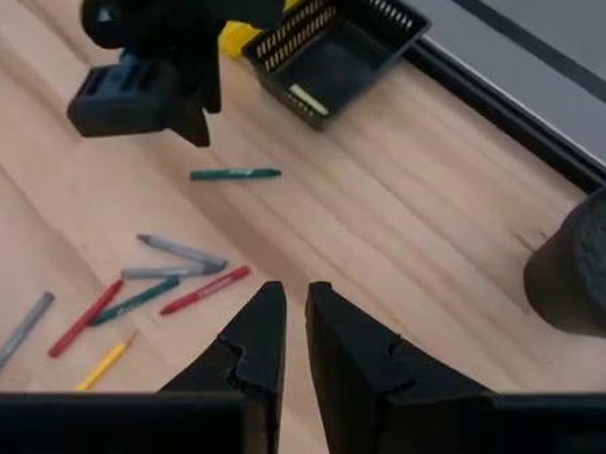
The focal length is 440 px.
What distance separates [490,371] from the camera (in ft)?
1.268

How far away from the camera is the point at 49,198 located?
409 mm

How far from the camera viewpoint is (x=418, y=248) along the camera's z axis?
41.9 cm

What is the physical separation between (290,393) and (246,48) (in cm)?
31.8

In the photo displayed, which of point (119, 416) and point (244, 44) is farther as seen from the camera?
point (244, 44)

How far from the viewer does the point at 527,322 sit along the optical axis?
40.3 centimetres

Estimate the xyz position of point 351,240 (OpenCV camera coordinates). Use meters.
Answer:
(0.043, 0.013, 0.417)

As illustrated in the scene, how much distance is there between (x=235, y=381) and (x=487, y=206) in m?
0.422

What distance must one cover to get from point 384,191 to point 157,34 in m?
0.260

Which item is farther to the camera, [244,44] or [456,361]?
[244,44]

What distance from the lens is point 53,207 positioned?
15.99 inches

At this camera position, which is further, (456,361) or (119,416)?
(456,361)

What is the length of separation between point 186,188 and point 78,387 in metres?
0.201

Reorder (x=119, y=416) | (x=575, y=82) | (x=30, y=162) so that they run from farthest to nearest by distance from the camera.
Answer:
(x=575, y=82) > (x=30, y=162) > (x=119, y=416)

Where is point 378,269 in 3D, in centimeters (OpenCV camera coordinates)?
(6.7, 3.8, 40.9)

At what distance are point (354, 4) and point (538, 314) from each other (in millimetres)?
354

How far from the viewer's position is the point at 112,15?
23.8 cm

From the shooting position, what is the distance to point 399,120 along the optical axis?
0.464 m

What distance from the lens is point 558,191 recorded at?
44.8cm

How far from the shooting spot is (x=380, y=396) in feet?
0.208

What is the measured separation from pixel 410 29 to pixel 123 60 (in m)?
0.317

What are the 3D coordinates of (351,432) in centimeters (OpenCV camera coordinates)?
(0.8, 3.5, 7.6)

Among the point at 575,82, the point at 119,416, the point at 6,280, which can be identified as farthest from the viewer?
the point at 575,82
